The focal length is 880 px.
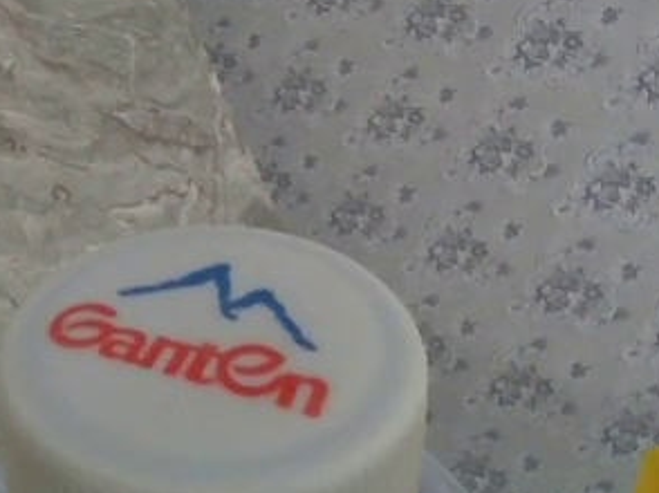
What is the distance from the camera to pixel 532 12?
0.661 meters

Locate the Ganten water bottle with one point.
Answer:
(211, 408)

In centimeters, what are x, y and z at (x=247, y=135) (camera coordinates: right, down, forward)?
(-7.3, -9.8, 77.0)

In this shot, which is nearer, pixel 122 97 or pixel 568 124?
pixel 122 97

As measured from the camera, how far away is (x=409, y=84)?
70.8cm

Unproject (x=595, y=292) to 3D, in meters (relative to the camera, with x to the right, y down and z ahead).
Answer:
(0.193, 0.032, 0.689)

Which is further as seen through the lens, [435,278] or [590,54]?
[435,278]

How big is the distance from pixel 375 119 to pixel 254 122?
0.362ft

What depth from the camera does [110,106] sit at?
55.6cm

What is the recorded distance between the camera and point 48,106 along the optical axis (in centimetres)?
50.2

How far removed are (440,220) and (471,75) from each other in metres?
0.118

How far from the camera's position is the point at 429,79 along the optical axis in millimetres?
701

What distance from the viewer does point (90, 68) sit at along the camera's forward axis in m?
0.550

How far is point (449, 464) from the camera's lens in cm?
76.0

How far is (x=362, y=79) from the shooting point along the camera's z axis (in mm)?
722

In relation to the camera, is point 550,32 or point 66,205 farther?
point 550,32

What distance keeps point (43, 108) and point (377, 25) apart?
310mm

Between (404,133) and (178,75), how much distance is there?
0.190m
